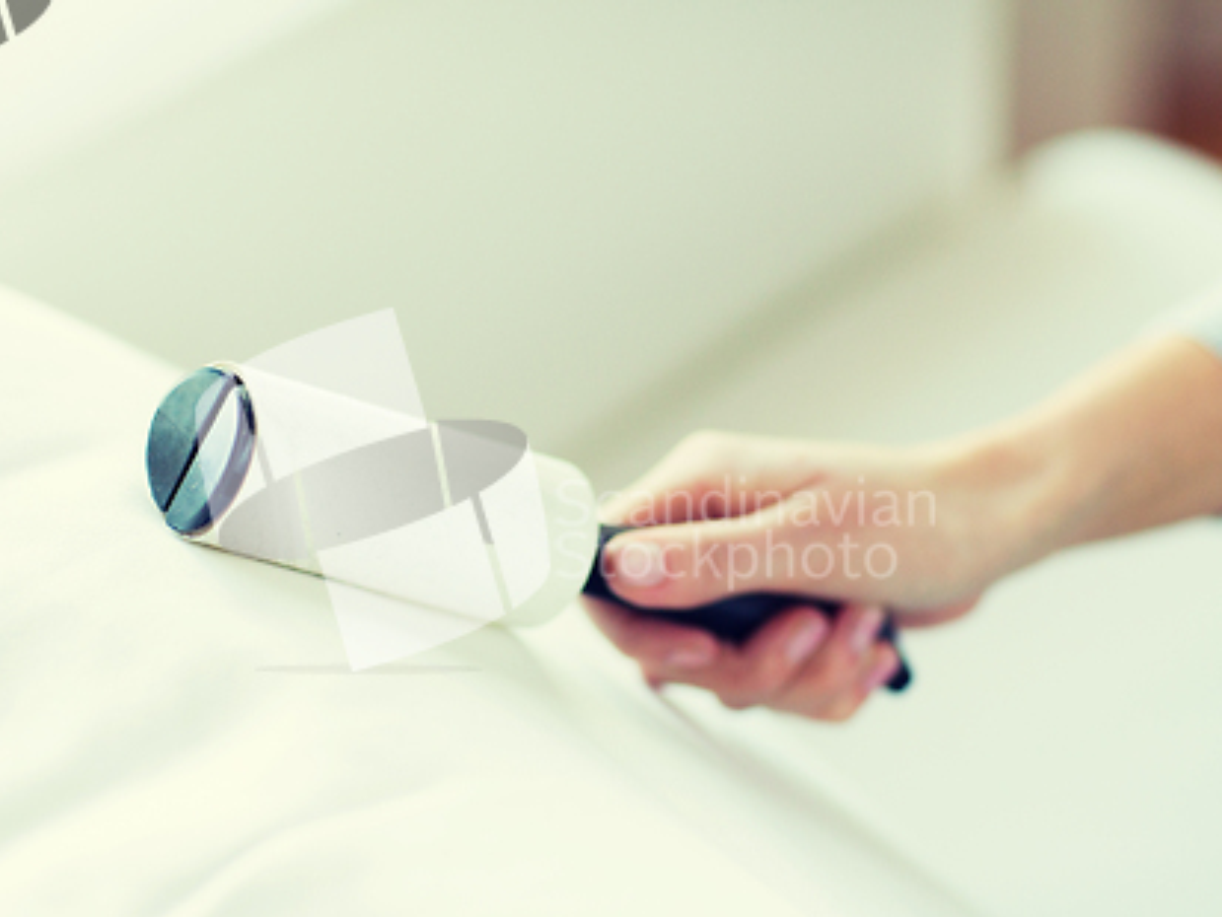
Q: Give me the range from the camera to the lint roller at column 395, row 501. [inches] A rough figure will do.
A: About 17 inches.
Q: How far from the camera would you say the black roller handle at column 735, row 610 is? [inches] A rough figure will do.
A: About 22 inches.
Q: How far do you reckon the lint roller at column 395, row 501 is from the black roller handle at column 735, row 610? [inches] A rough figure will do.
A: About 6 inches.
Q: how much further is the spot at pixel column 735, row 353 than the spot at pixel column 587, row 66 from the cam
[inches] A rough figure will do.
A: About 4 inches.
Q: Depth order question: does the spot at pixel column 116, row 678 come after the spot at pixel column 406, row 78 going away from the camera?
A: No.
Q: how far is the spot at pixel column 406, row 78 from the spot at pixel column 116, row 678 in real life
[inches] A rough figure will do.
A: About 10 inches.
